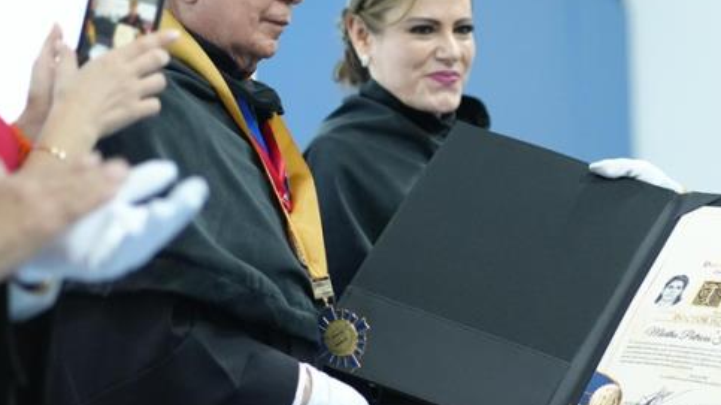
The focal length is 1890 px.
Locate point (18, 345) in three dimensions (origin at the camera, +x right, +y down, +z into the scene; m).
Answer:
(-0.36, 0.15, 2.03)

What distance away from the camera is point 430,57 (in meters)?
4.43

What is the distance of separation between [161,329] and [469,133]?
0.83 metres

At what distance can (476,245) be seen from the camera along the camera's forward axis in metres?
3.36

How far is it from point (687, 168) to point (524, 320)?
19.0 ft

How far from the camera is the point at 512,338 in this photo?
321 cm

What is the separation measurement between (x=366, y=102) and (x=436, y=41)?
23 centimetres

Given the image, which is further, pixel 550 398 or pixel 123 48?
pixel 550 398

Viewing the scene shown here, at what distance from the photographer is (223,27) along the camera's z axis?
3337 mm

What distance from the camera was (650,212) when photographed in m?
3.36

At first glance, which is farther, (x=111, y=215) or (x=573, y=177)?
(x=573, y=177)

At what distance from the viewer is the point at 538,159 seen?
3.47 meters

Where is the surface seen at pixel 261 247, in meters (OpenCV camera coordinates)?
(-0.16, 0.07, 3.05)

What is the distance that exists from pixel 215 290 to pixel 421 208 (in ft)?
2.02

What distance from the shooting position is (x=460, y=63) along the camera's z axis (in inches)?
176

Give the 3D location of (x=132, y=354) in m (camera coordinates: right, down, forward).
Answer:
(-0.35, 0.23, 2.93)

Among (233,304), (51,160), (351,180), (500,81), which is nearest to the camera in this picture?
(51,160)

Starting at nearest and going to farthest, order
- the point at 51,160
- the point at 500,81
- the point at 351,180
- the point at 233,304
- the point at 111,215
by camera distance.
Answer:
1. the point at 111,215
2. the point at 51,160
3. the point at 233,304
4. the point at 351,180
5. the point at 500,81

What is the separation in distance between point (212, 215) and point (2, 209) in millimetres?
1177

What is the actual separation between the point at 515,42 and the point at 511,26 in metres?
0.07

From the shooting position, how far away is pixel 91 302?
2.97 m

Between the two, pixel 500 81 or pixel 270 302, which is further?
pixel 500 81

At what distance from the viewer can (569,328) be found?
10.5ft
